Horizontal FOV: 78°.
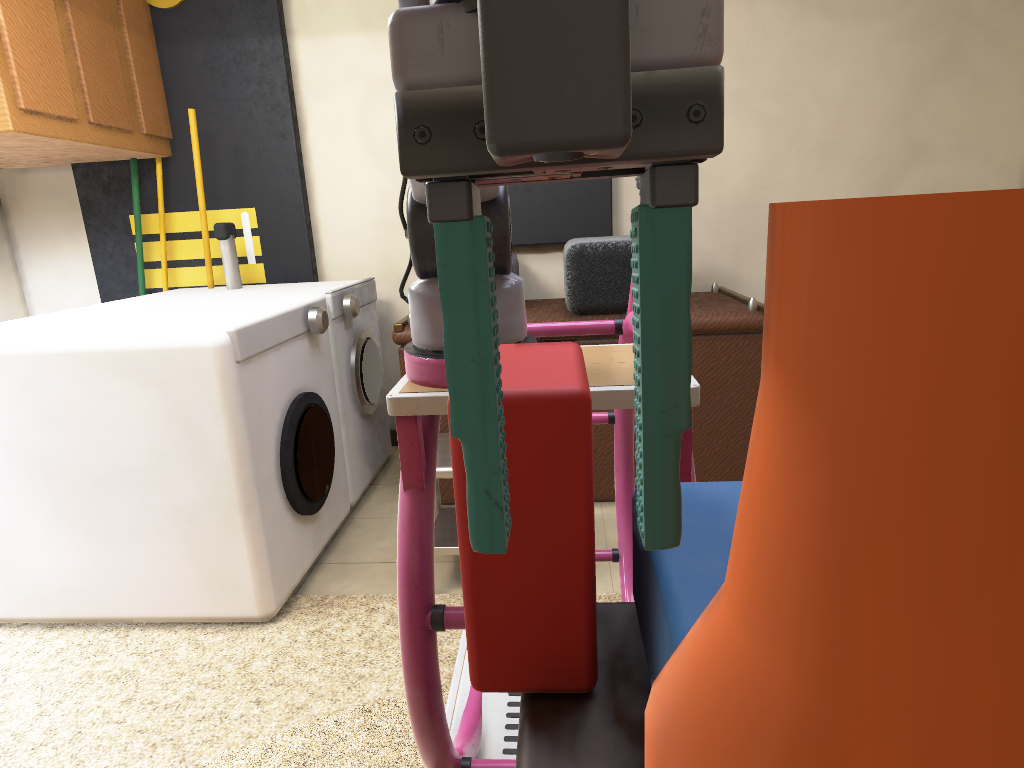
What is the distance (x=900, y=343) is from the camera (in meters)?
0.114

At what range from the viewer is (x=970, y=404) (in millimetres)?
113

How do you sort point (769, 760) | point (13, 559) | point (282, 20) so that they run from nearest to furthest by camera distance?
point (769, 760) < point (13, 559) < point (282, 20)

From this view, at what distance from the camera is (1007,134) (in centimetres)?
296.5

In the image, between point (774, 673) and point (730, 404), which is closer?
point (774, 673)

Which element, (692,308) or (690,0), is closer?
(690,0)

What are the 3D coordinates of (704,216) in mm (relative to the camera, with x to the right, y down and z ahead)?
(965, -840, 3153)

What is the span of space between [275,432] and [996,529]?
209.4 cm

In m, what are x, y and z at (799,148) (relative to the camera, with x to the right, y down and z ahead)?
(1.391, -1.140, 3.043)

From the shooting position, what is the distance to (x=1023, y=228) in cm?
10.5

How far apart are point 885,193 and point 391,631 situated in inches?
117.82

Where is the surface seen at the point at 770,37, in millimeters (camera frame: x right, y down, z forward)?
(1205, -1615, 2931)

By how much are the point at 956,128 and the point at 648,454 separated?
3683 millimetres

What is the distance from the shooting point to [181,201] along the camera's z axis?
323.1 centimetres

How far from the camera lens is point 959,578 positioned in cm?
11.8

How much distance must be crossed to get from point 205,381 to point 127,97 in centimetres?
190.7

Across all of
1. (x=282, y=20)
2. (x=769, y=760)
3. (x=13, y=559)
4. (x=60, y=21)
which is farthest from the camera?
(x=282, y=20)

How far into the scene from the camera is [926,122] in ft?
9.764

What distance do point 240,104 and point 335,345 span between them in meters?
1.446

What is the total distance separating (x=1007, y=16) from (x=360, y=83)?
3.006 m

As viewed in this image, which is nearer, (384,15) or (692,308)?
(692,308)

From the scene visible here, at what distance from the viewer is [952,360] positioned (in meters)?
0.112

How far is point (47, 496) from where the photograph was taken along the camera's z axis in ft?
6.251
